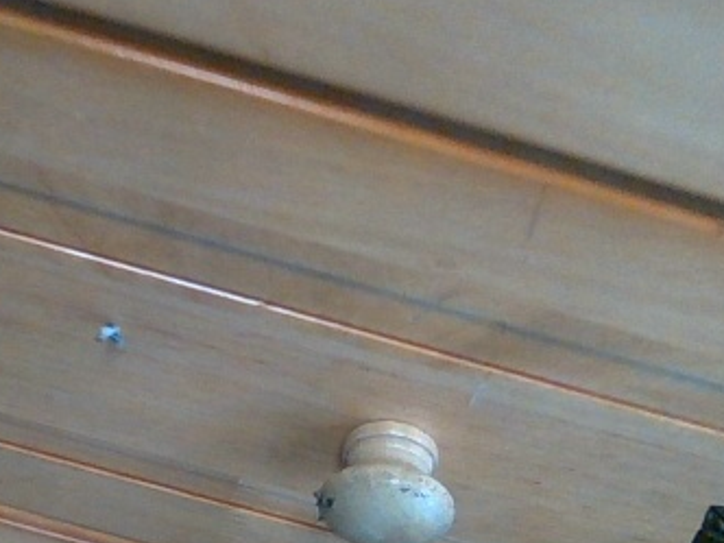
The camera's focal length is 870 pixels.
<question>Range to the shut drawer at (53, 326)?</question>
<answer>0.155m</answer>
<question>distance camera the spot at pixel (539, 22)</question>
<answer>0.111m</answer>
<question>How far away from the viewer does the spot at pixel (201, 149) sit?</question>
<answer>0.125m</answer>
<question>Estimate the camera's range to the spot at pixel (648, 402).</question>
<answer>0.154m</answer>
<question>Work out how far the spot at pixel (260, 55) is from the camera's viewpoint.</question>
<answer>0.116m</answer>
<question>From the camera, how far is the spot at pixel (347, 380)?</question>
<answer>0.158m</answer>
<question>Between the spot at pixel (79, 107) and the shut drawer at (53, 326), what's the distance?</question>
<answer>0.051m</answer>
